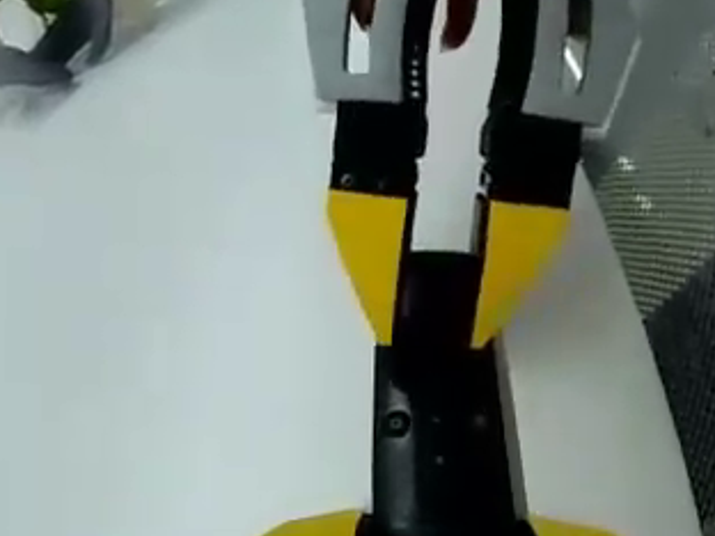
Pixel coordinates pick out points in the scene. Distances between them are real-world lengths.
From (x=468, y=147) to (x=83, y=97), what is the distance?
376 mm

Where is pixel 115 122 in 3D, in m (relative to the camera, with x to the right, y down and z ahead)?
(-0.194, -0.111, 0.335)

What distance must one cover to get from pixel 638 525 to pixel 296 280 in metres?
0.152

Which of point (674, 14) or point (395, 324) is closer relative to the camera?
point (395, 324)

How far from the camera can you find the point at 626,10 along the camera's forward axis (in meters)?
0.093

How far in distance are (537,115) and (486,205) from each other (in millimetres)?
25

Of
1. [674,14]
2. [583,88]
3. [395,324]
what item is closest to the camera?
[583,88]

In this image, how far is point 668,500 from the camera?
4.36 inches

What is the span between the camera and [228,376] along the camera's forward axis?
0.168m

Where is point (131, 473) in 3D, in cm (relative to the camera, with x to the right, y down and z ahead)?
(-8.2, 6.9, 14.6)

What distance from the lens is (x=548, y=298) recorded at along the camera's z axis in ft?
0.560

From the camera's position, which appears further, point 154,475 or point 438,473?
point 154,475

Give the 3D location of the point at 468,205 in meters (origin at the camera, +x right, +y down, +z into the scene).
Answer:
(0.050, -0.028, 0.213)

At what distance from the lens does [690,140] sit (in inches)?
7.28

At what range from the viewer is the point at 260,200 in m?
0.235

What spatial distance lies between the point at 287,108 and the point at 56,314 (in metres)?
0.184

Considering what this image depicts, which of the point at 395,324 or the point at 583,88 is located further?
the point at 395,324

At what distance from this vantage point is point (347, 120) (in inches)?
4.39

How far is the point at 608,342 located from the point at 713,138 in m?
0.116

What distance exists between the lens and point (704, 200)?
178 mm

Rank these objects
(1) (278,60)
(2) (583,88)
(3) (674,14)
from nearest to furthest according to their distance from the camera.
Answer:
(2) (583,88)
(3) (674,14)
(1) (278,60)

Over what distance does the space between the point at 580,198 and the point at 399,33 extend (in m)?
0.141

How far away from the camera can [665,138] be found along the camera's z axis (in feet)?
0.654
